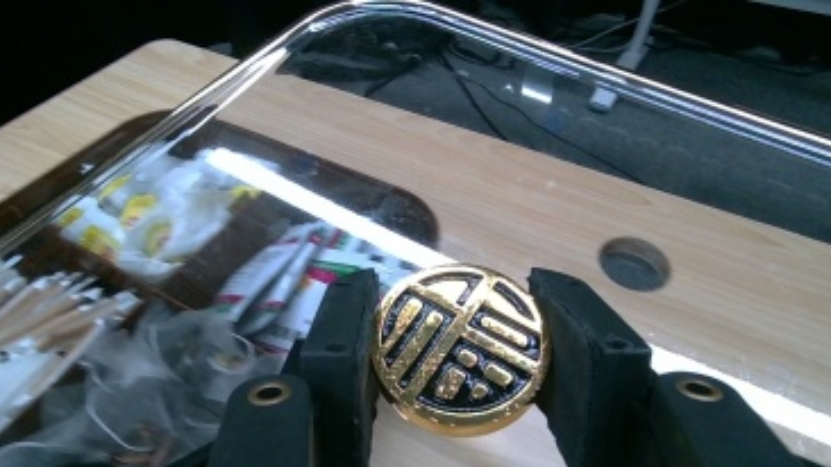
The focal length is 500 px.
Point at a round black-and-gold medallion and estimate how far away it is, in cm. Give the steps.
Pixel: (459, 345)
Edges: (460, 266), (460, 434)
Apparent size = 434 − 266 = 168 px
True size ≈ 3.1 cm
Depth = focal length × true size / apparent size = 500 × 3.1 / 168 = 9.2 cm
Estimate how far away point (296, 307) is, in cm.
28.0
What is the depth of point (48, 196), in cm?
31.8
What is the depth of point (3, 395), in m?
0.232
